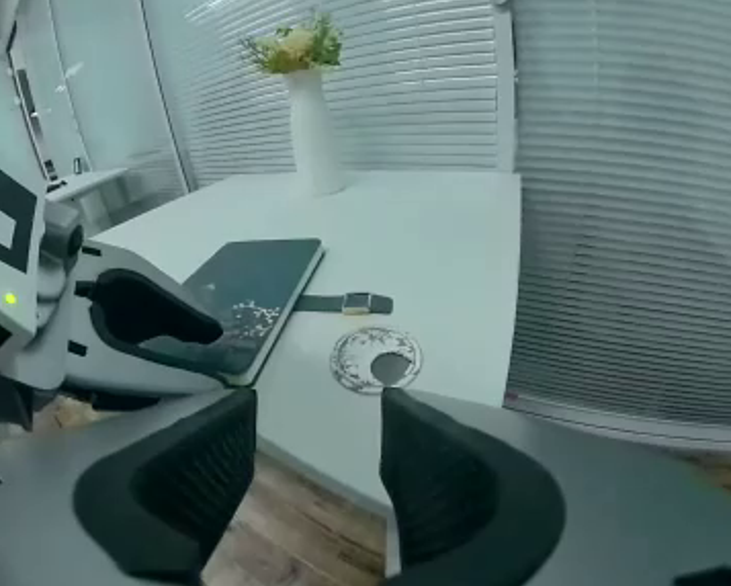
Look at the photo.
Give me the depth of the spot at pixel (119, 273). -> 15.2cm
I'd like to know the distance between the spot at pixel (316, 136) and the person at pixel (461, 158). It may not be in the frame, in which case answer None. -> None
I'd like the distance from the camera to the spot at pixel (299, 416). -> 19.4cm
